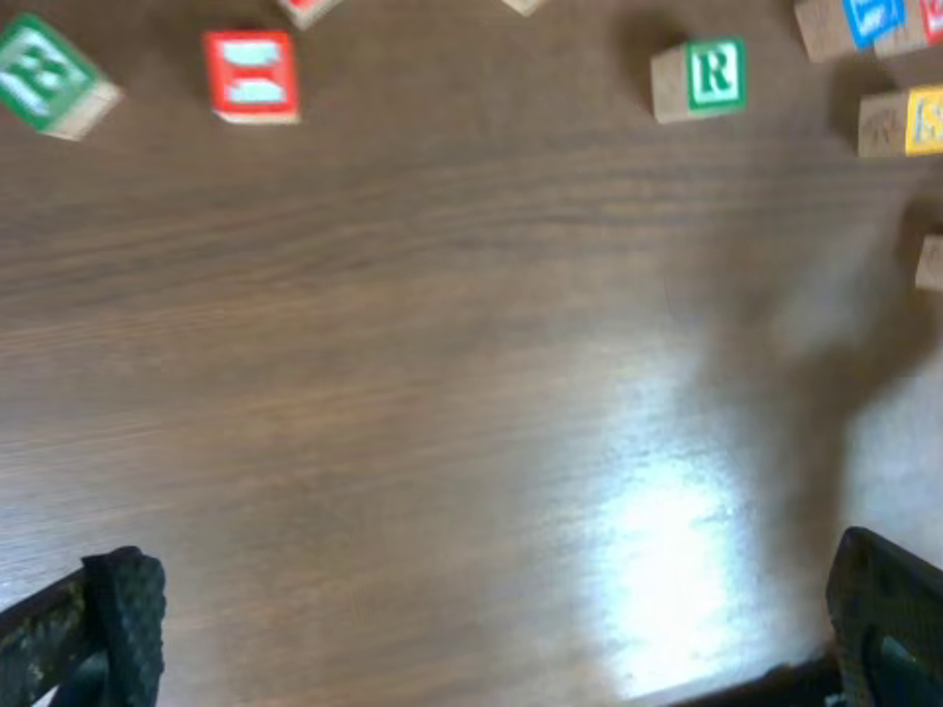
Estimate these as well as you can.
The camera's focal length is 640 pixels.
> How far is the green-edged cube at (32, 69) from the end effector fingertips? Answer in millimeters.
248 millimetres.
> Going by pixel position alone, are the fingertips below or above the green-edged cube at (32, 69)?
Below.
